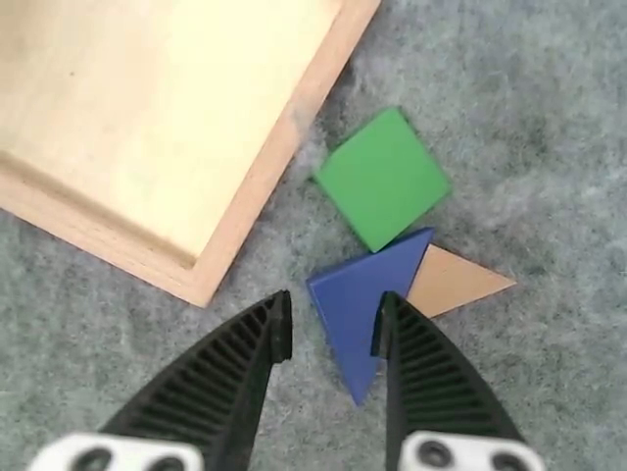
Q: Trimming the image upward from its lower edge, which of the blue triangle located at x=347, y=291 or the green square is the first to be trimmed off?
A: the blue triangle
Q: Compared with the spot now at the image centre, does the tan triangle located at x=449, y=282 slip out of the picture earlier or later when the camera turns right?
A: later
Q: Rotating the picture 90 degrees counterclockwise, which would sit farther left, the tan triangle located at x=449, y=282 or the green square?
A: the green square
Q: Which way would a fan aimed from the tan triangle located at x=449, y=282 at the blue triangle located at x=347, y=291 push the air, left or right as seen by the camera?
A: left
